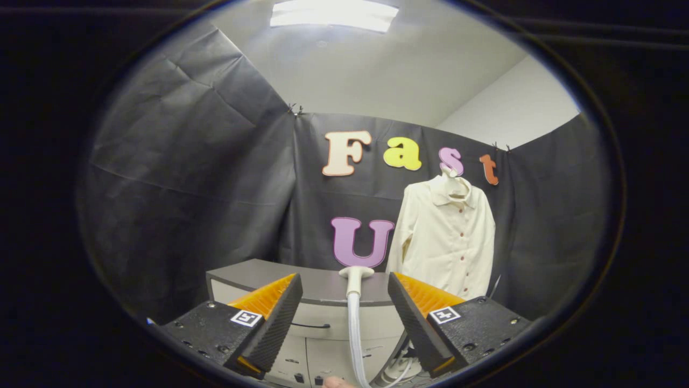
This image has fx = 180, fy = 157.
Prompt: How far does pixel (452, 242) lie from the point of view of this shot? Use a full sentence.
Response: Looking through the camera, pixel (452, 242) is about 50.3 centimeters away.

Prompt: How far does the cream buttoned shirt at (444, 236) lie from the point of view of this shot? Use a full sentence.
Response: Looking through the camera, the cream buttoned shirt at (444, 236) is about 50.8 centimeters away.

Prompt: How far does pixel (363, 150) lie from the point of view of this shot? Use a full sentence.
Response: Looking through the camera, pixel (363, 150) is about 97.5 centimeters away.

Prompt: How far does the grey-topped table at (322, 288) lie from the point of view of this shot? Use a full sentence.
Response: Looking through the camera, the grey-topped table at (322, 288) is about 39.2 centimeters away.

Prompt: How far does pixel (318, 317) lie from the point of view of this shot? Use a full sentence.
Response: Looking through the camera, pixel (318, 317) is about 27.9 centimeters away.

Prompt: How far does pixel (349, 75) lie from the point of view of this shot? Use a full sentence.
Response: Looking through the camera, pixel (349, 75) is about 161.7 centimeters away.

